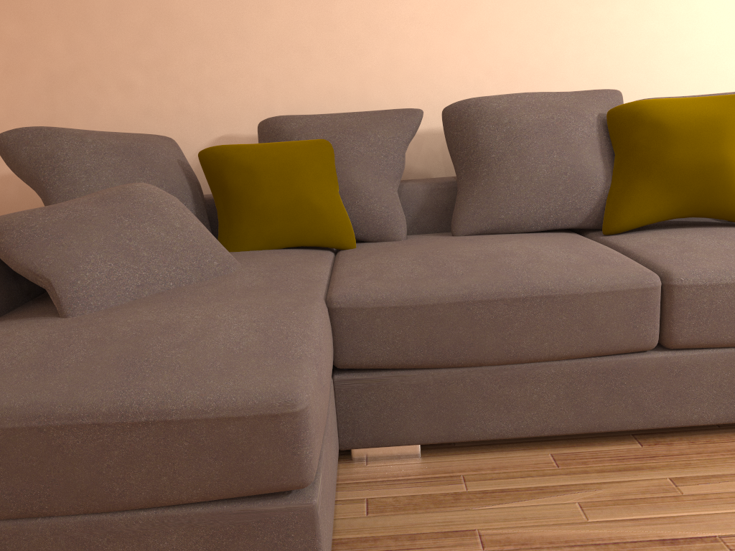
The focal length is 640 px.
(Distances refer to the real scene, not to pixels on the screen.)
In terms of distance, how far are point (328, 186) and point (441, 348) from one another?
0.98 meters

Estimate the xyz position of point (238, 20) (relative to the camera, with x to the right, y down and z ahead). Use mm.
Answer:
(-615, -1218, 3038)

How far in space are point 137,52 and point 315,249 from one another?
1414 millimetres

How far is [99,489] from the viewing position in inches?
50.5

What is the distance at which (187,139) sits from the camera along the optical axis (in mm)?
3170

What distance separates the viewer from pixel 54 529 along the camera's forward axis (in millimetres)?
1309

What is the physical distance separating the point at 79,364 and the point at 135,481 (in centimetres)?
30

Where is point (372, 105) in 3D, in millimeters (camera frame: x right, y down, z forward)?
(23, -840, 3135)

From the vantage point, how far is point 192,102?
3128 millimetres

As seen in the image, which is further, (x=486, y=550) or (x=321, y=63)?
(x=321, y=63)

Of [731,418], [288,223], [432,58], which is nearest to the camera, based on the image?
[731,418]

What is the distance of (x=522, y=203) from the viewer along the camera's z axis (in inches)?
99.1

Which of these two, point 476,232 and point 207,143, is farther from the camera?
point 207,143

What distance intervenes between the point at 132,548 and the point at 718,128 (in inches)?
89.0

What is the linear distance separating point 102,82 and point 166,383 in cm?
231

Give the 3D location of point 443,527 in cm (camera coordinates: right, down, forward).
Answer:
(20, 66, 166)

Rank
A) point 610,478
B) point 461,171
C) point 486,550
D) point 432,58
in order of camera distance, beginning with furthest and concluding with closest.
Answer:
point 432,58
point 461,171
point 610,478
point 486,550

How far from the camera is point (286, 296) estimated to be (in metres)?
1.85

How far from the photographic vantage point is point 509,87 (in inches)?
123

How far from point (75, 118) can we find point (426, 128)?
1736 mm

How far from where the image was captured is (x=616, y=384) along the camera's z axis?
6.34ft

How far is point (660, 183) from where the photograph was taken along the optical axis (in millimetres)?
2329

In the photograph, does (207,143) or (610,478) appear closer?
(610,478)
